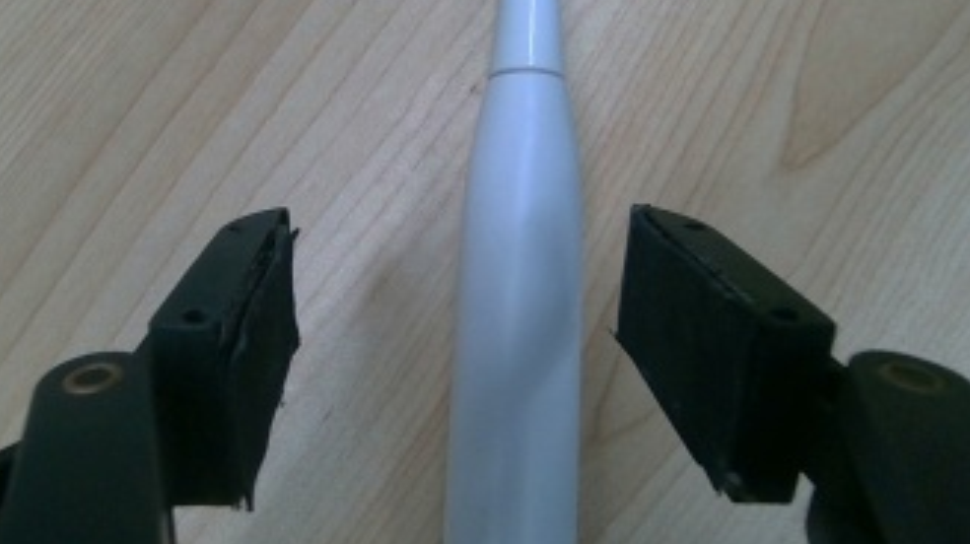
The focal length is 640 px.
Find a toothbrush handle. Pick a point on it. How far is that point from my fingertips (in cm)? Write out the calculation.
Where the fingertips would meet: at (448, 261), depth ≈ 11.4 cm
Toothbrush handle: at (519, 308), depth ≈ 12.0 cm
Forward = object depth − fingertip depth = 12.0 − 11.4 = 0.6 cm
Right of the fingertips ≈ 1.4 cm
Down from the fingertips ≈ 0.9 cm
Distance = √(forward² + right² + down²) = √(0.6² + 1.4² + 0.9²) = 1.8 cm
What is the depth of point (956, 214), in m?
0.130
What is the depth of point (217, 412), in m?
0.071
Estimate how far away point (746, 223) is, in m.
0.135
